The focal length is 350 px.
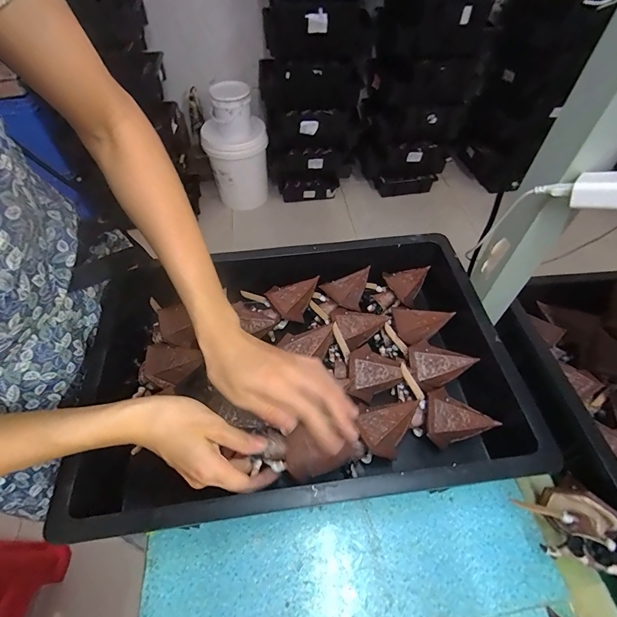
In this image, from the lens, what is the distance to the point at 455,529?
363 mm

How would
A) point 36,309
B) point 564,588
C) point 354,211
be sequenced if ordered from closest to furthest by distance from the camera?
point 36,309, point 564,588, point 354,211

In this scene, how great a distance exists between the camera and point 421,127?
1551 millimetres

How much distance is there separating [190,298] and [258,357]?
8.8cm

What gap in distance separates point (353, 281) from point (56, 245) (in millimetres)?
341

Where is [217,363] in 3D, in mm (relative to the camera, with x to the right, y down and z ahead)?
(-87, 53, 335)

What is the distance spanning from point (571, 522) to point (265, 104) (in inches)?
64.86

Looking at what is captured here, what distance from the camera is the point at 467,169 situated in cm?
172.4

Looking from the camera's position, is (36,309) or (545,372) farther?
(545,372)

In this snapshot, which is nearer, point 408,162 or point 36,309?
point 36,309

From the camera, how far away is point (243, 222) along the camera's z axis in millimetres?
1790

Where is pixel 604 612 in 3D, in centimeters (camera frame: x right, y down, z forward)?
(27.3, 28.0, 32.3)

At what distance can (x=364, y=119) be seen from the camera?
5.162 feet

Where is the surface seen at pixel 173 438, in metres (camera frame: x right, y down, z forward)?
(-0.112, 0.108, 0.291)

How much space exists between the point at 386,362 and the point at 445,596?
22.7cm

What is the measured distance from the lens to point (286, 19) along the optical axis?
1336mm

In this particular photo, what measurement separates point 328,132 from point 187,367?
146.0cm

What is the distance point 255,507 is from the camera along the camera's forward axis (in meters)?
0.30

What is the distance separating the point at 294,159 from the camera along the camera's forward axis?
65.61 inches

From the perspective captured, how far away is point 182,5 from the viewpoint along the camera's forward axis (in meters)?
1.37

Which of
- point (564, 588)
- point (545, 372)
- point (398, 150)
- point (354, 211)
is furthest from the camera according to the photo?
point (354, 211)

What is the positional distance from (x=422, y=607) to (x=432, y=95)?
5.468 feet

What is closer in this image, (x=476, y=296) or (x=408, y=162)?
(x=476, y=296)
